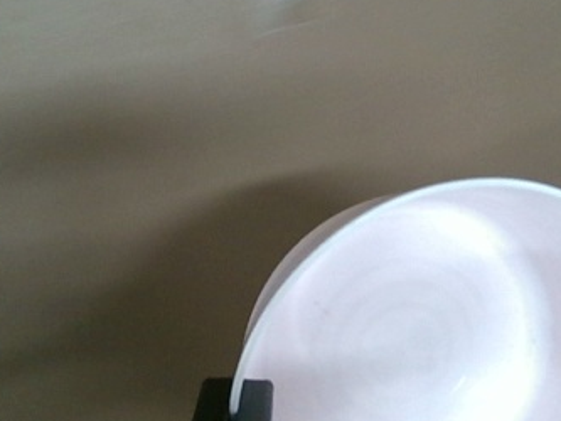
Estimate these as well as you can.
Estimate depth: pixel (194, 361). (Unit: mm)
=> 261 mm
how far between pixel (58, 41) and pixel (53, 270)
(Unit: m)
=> 0.082 m
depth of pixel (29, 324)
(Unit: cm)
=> 24.1 cm
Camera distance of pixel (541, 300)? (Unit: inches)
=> 7.8 in
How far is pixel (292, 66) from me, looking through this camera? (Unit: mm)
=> 243 mm
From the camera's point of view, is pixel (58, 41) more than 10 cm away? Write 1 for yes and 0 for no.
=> 1
